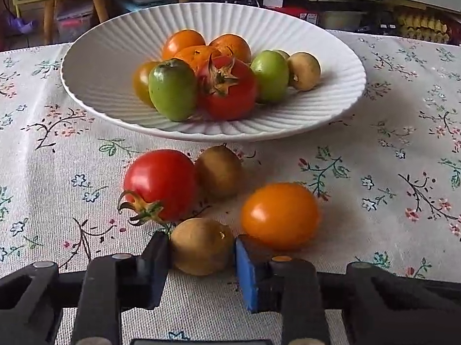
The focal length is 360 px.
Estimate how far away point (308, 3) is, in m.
1.148
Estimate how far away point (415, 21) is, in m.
1.253
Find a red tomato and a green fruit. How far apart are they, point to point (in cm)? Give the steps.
Red tomato: pixel (226, 82), depth ≈ 19.3 cm
Green fruit: pixel (172, 80), depth ≈ 18.8 cm
Offset in the image plane ≈ 2.9 cm
Depth offset = 19.3 - 18.8 = 0.5 cm
Straight-line distance = √(offset in the image plane² + depth offset²) = √(2.9² + 0.5²) = 2.9 cm
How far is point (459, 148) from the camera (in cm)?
23.8
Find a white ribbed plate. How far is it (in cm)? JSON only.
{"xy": [100, 64], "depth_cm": 24.7}
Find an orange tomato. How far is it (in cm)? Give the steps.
Location: (280, 215)
Edges: (250, 195), (315, 233)
Size in the image = √((315 - 250)² + (233 - 195)²) = 75 px
Actual size ≈ 3.5 cm
Depth = focal length · actual size / size in the image = 360 · 3.5 / 75 = 16.8 cm
